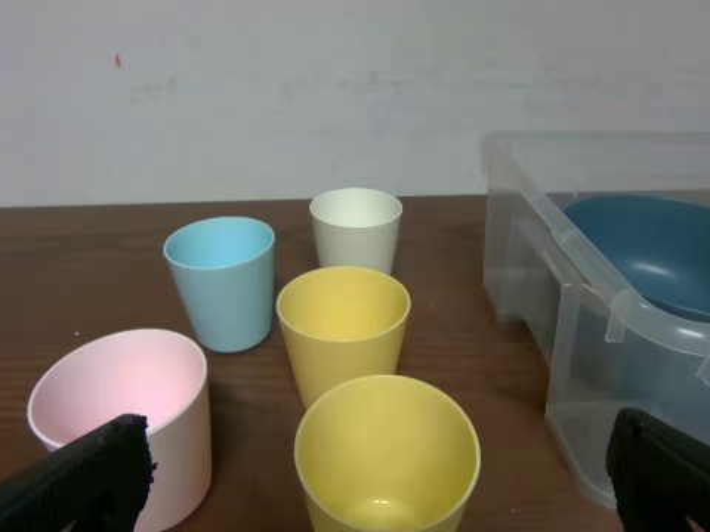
Input: Someone directly in front of the camera, looking back at it, wants to face the pink cup seen at (x=135, y=371). Should they turn left or right?
(1) left
(2) right
Output: 2
Input: Sweeping upward from the bottom border of the picture, would the pink cup seen at (x=135, y=371) be reached before the light blue cup seen at (x=221, y=250)?
(1) no
(2) yes
Output: 2
Input: If the camera pans left, will the pink cup seen at (x=135, y=371) drift toward the middle of the frame?
(1) no
(2) yes
Output: 2
Input: If this photo were turned upside down, which would then appear higher in it: the light blue cup seen at (x=221, y=250) or the pink cup seen at (x=135, y=371)?
(1) the pink cup
(2) the light blue cup
Output: 1
Input: After turning the image 90 degrees counterclockwise, is the yellow cup seen at (x=342, y=305) below or above the light blue cup seen at (x=221, y=250)?
(1) below
(2) above
Output: 2
Input: Would pulling the yellow cup seen at (x=342, y=305) toward the light blue cup seen at (x=221, y=250) mean dragging it to the right in the image?
(1) no
(2) yes
Output: 1
